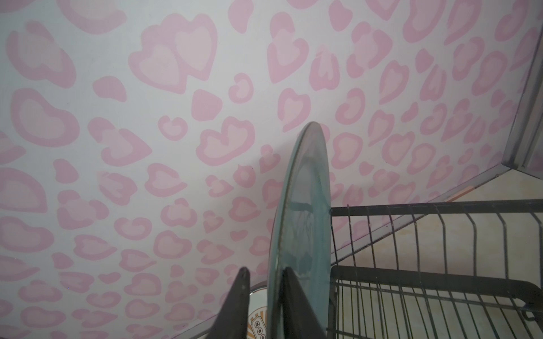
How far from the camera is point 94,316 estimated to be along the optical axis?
16.46 inches

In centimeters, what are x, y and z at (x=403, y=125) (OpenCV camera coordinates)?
(27.3, -8.2, 37.2)

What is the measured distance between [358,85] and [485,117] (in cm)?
32.8

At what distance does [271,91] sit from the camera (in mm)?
296

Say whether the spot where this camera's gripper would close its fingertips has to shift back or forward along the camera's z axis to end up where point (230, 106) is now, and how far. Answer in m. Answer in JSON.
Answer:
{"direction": "forward", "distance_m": 0.200}

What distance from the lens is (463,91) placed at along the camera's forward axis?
0.366 metres

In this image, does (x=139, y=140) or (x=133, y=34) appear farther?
(x=139, y=140)

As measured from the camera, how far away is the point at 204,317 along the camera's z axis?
1.650 ft

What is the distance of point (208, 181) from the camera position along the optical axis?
0.340 metres

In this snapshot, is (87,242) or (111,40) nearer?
(111,40)

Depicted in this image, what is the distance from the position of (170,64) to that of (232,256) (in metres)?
0.365

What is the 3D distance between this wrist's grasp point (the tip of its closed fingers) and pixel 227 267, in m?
0.391

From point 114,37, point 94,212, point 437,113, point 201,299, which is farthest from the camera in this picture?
point 201,299

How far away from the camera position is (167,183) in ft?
1.065

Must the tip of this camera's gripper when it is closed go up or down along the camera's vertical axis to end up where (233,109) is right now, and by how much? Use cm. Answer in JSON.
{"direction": "up", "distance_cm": 13.8}

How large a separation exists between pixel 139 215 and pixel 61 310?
282 mm

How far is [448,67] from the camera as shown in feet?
1.105

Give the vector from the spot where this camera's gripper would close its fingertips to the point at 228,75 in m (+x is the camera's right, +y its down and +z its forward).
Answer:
(-0.051, -0.178, 0.181)

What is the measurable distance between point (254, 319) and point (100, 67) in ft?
1.725

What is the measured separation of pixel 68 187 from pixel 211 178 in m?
0.214

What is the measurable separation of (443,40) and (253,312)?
2.058 ft

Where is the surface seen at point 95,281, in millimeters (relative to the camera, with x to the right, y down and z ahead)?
(-335, 209, 378)

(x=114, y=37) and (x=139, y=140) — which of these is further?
(x=139, y=140)

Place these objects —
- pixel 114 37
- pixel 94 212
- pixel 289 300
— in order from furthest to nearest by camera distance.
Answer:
1. pixel 94 212
2. pixel 114 37
3. pixel 289 300

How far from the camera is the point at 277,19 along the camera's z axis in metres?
0.258

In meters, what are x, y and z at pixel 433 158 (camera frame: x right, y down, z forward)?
(0.384, -0.023, 0.430)

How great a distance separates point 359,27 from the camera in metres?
0.282
